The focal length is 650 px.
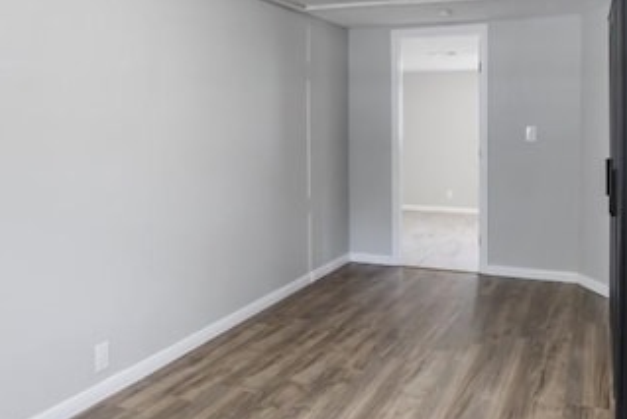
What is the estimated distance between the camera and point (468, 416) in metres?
3.16

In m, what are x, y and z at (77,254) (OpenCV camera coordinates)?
(-1.09, 0.20, 3.06)

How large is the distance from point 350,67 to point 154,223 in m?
3.20

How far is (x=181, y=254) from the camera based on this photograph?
12.5ft

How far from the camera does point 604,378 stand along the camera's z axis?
358 centimetres

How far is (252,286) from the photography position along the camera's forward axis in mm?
4645

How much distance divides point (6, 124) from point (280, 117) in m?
2.49

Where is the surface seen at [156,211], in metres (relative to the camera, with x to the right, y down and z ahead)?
(-0.85, 0.00, 3.56)

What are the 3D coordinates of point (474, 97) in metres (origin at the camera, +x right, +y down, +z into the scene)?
(2.39, -1.68, 9.54)

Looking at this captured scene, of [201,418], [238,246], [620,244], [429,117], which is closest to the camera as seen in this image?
[620,244]

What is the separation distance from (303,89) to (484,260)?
2226 millimetres

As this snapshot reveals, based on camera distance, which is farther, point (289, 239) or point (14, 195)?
point (289, 239)

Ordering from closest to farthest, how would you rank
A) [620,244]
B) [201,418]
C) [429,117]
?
[620,244]
[201,418]
[429,117]

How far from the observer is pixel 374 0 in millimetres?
4466

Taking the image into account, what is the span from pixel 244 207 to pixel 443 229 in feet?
14.3

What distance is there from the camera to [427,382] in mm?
3549

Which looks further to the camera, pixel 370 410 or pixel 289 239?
pixel 289 239

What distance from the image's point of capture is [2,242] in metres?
2.68

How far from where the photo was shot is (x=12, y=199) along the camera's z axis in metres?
2.70

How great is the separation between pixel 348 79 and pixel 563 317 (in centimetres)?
286

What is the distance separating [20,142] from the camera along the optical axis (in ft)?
8.87

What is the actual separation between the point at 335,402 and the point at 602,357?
1660 mm
